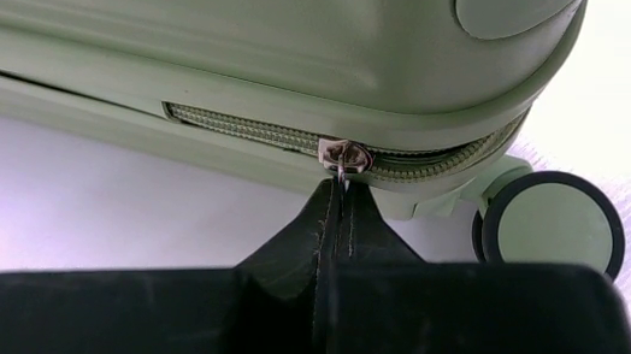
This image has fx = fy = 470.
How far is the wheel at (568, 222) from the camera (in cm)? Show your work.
Real size ≈ 5.7 cm
Edges: (486, 212), (623, 230)
Size in the image = √((623 − 486)² + (230 − 212)²) = 138 px
Distance from the camera = focal length × real size ÷ size in the image = 470 × 5.7 ÷ 138 = 19.4 cm
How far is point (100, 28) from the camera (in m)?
0.109
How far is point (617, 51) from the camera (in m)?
0.261
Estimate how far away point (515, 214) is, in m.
0.202
